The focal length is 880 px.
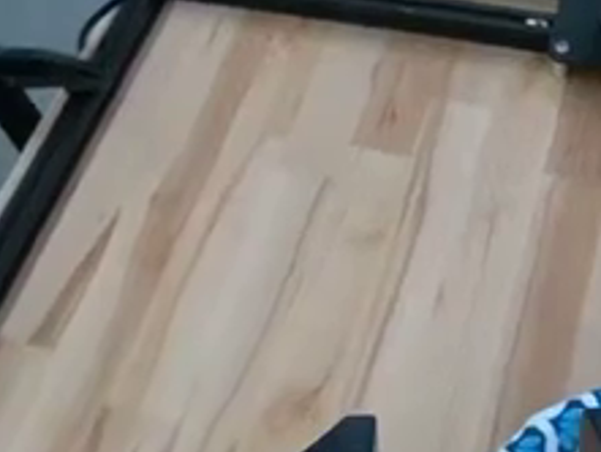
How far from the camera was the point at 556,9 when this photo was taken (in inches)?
25.20

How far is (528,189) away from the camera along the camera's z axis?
0.566m

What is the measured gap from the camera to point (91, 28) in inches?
27.48

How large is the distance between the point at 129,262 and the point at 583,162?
1.001 ft

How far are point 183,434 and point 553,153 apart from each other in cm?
29.7

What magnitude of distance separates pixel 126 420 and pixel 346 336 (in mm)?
140

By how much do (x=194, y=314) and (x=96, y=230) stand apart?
100 mm

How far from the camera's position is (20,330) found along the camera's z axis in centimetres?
57.7

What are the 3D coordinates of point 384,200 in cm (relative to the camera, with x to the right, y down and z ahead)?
(5.7, -1.6, 58.1)

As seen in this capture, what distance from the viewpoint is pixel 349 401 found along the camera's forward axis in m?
0.510

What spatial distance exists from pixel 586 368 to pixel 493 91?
21.6cm

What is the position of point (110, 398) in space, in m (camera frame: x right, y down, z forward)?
(-0.113, 0.105, 0.540)

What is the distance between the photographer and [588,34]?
1.931 ft

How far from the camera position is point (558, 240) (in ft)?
1.776

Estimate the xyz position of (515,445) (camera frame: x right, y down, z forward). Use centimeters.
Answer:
(10.6, 10.7, 41.7)

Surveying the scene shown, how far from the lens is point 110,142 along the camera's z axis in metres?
0.648

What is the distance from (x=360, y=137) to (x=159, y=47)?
18.2 cm

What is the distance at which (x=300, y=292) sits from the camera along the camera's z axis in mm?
555
